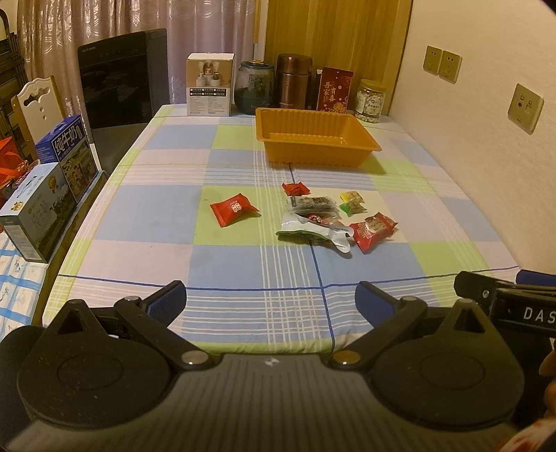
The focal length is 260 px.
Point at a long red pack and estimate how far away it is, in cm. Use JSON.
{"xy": [374, 228], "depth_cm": 37.6}
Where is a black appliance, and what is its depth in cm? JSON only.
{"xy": [121, 93], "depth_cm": 79.0}
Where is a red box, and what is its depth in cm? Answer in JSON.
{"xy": [334, 90], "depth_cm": 73.7}
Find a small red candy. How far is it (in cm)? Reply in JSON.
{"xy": [295, 189], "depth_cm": 46.2}
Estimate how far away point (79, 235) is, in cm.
34.4
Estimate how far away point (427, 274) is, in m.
0.348
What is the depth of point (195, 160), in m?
0.533
